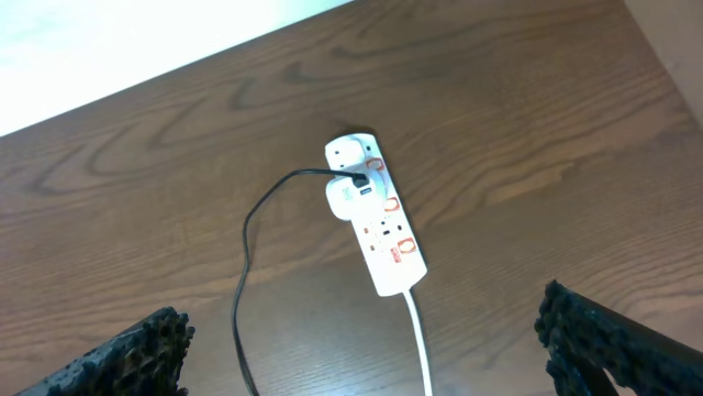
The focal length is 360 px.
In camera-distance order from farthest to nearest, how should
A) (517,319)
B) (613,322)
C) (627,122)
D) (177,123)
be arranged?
(177,123)
(627,122)
(517,319)
(613,322)

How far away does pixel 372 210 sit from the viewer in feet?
1.43

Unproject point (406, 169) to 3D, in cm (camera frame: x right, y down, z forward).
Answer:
(7.8, -3.5, 47.6)

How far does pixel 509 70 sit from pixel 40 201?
707 mm

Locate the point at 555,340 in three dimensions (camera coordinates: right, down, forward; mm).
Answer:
(51, 35, 86)

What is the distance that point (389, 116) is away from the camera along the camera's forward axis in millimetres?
492

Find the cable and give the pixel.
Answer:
(247,259)

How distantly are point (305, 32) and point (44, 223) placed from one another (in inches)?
18.93

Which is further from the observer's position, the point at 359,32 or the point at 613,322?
the point at 359,32

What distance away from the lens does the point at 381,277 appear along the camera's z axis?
16.84 inches

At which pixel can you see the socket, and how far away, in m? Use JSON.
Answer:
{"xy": [379, 221], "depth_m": 0.438}

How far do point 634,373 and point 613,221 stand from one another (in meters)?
0.46

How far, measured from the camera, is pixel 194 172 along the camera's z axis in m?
0.51

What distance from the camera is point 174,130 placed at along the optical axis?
1.729 ft

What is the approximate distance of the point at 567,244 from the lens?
1.421 ft

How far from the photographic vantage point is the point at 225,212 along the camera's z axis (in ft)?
1.62

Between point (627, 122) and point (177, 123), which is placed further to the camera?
point (177, 123)

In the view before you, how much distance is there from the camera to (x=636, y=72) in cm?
46.2

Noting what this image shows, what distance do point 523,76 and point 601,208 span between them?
0.20 metres
